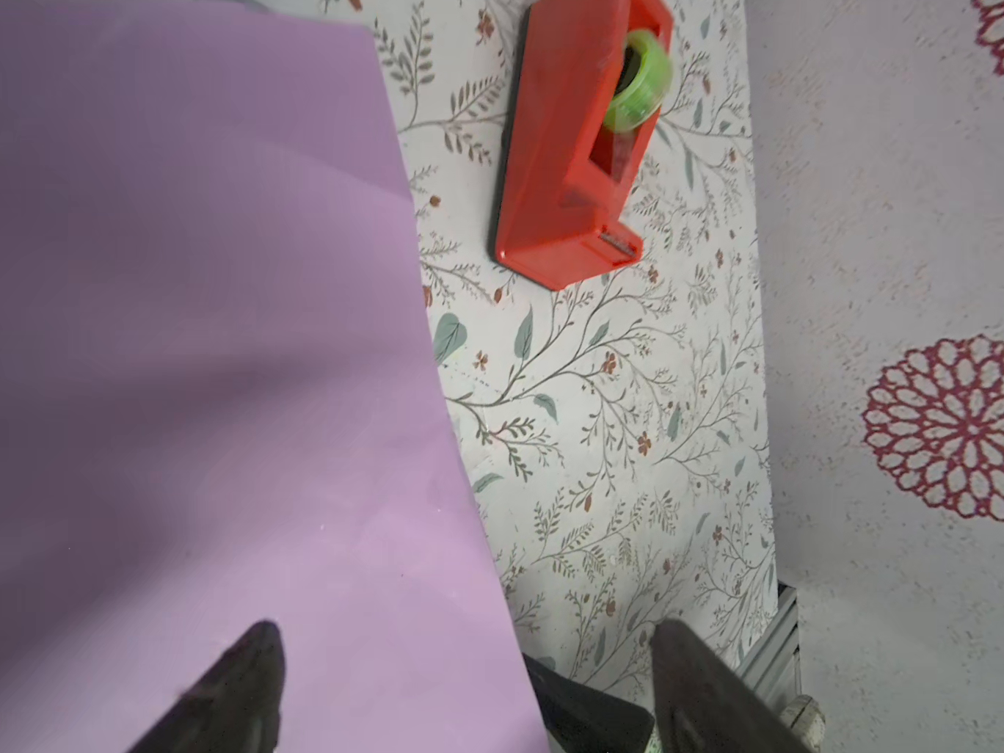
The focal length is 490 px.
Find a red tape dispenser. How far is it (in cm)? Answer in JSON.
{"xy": [595, 67], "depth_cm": 25.2}
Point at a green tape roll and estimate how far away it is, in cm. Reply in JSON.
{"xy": [644, 82], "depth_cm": 25.3}
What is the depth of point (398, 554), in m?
0.142
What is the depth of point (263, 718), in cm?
7.9
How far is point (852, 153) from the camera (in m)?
0.528
